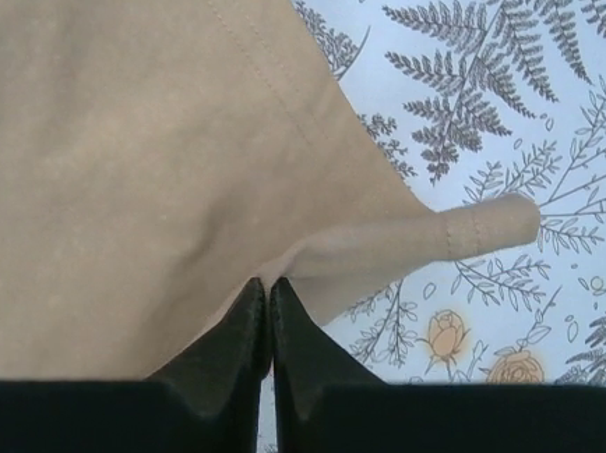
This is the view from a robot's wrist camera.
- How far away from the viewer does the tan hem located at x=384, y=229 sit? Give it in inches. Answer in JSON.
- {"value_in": 7.1}
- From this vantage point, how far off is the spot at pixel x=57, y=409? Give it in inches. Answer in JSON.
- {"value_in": 1.3}
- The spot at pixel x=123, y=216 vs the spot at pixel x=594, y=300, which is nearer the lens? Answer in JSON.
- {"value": "spot at pixel x=123, y=216"}
